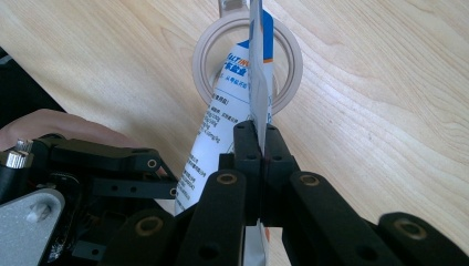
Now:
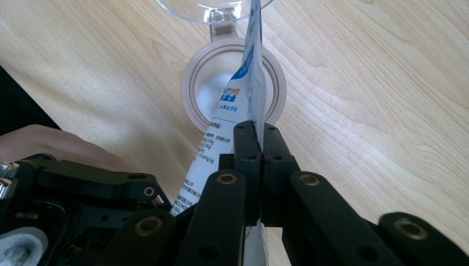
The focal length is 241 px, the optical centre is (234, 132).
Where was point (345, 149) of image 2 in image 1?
[366, 129]
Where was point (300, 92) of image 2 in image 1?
[315, 72]
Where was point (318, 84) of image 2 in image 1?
[333, 63]
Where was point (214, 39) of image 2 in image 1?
[223, 14]
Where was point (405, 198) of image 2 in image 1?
[433, 180]
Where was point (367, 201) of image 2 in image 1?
[391, 184]
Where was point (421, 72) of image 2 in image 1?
[447, 44]
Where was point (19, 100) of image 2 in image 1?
[34, 94]
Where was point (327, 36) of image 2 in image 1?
[342, 11]
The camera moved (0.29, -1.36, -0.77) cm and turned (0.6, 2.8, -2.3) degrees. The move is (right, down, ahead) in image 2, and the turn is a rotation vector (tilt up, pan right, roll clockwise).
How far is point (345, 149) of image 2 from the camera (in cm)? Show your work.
Same point in image 1: (366, 129)
Lens distortion: small
Without the rotation = (366, 129) rotated by (-0.6, -2.8, 2.3) degrees = (351, 137)
Parallax in y = 137 - 149 = -12 px
Pixels from centre = 137 - 132 = 5 px
Depth = (focal length * move down - pixels from centre * move ahead) / parallax = (241 * (-1.36) - 5 * (-0.77)) / (-12) = (-327.76 - (-3.85)) / (-12) = -323.91 / (-12) = 27.0 cm
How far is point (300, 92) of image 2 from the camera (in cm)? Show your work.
Same point in image 1: (315, 72)
Lens distortion: small
Without the rotation = (315, 72) rotated by (-0.6, -2.8, 2.3) degrees = (304, 79)
Parallax in y = 79 - 92 = -13 px
Pixels from centre = 79 - 132 = -53 px
Depth = (focal length * move down - pixels from centre * move ahead) / parallax = (241 * (-1.36) - (-53) * (-0.77)) / (-13) = (-327.76 - 40.81) / (-13) = -368.57 / (-13) = 28.4 cm
